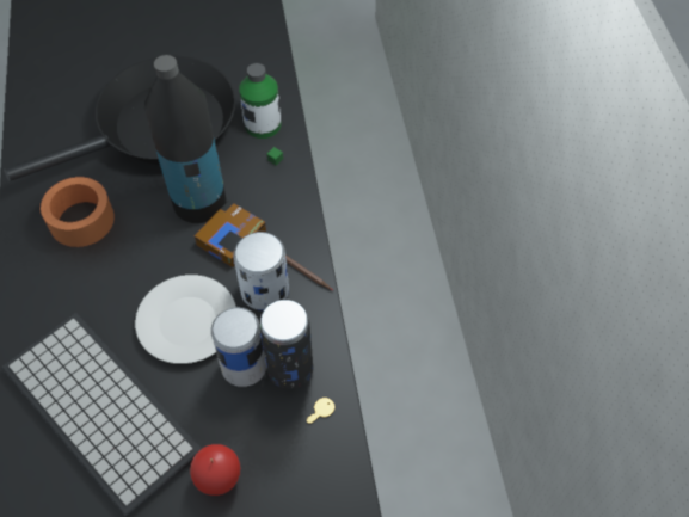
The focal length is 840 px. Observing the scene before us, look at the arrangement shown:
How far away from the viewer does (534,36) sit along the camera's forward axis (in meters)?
1.296

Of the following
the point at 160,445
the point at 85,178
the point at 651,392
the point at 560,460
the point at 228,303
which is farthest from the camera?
the point at 560,460

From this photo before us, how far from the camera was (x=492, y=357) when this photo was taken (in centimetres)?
184.3

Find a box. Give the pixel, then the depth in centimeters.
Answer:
(227, 232), 132.8 centimeters

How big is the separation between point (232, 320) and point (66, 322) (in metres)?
0.290

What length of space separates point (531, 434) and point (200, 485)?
0.765 metres

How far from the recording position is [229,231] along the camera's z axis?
4.362 ft

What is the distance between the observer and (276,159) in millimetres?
1423

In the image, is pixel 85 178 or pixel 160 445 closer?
pixel 160 445

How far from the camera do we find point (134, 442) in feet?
3.778

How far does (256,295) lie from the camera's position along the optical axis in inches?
48.87

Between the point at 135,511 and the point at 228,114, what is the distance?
0.686 metres

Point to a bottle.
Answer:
[184, 143]

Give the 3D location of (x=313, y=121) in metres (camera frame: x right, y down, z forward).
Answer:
(-0.092, -0.408, 2.501)

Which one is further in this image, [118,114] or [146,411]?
[118,114]

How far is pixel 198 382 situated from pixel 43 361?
22.6 cm

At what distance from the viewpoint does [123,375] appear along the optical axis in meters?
1.206

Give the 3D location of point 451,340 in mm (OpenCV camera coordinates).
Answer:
(269, 206, 2102)

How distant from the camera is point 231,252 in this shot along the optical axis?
1.307 meters
